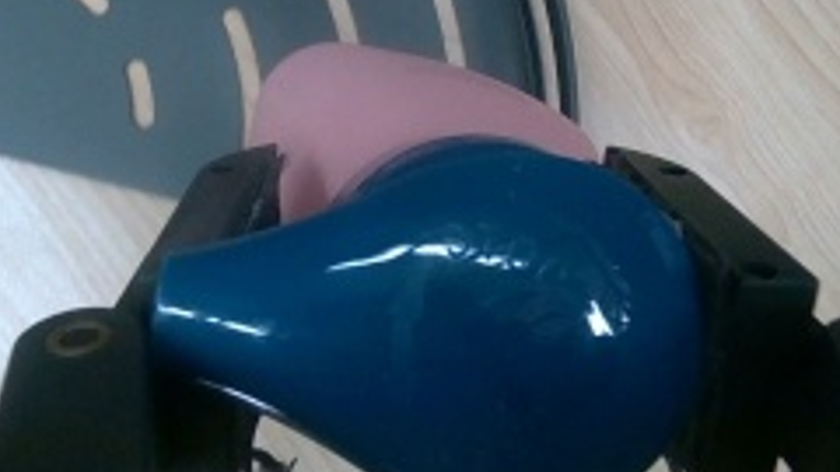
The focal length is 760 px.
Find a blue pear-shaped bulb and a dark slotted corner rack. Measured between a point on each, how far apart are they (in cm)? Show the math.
Blue pear-shaped bulb: pixel (453, 323), depth: about 7.4 cm
Dark slotted corner rack: pixel (36, 96), depth: about 27.5 cm
Difference across the image: about 13.4 cm
Depth difference = 27.5 - 7.4 = 20.1 cm
Straight-line distance = sqrt(difference across the image^2 + depth difference^2) = sqrt(13.4^2 + 20.1^2) = 24.2 cm
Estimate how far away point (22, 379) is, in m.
0.07
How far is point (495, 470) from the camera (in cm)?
7.5
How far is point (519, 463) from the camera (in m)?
0.07
